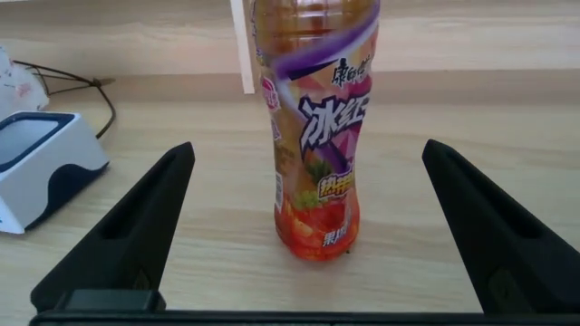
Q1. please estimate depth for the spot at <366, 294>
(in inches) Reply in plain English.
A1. The z-distance from the camera to the spot at <366, 294> is 7.9 inches.

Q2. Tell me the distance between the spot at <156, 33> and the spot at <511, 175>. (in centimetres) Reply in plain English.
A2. The Euclidean distance from the spot at <156, 33> to the spot at <511, 175> measures 59.0 centimetres.

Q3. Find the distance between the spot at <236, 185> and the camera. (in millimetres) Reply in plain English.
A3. Along the camera's viewing axis, the spot at <236, 185> is 297 millimetres out.

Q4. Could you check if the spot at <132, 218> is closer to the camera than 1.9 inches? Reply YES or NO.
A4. NO

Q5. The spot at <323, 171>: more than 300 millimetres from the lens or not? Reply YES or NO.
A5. NO

